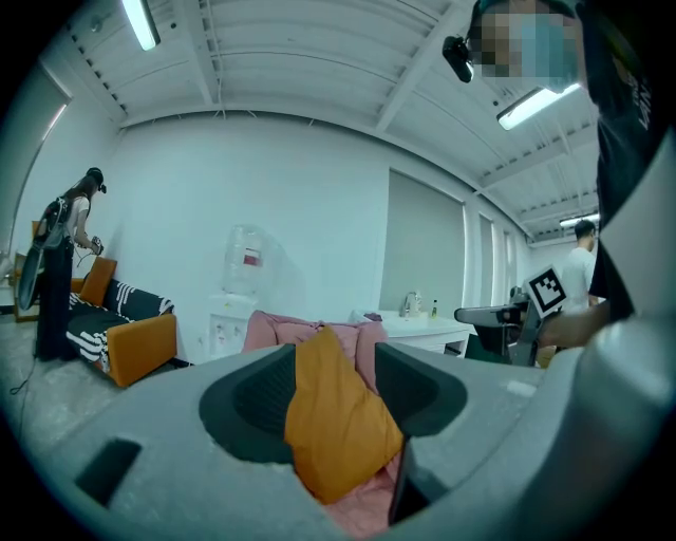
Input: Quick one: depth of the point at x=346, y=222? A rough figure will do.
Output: 1.5 meters
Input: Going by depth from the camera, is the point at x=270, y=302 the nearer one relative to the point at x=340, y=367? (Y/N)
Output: N
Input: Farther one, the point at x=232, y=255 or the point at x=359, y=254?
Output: The point at x=359, y=254
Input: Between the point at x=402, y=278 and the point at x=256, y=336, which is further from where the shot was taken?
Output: The point at x=402, y=278
